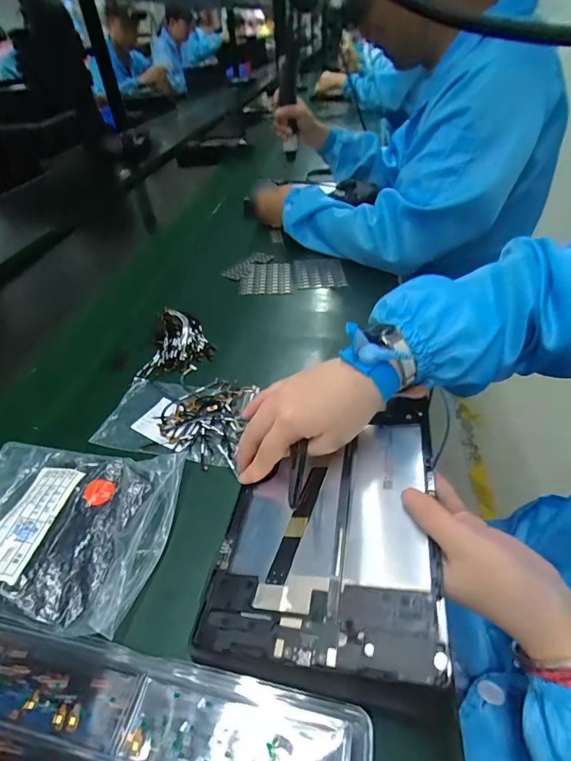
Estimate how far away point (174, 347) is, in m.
0.491
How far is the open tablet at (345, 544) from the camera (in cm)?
29.6
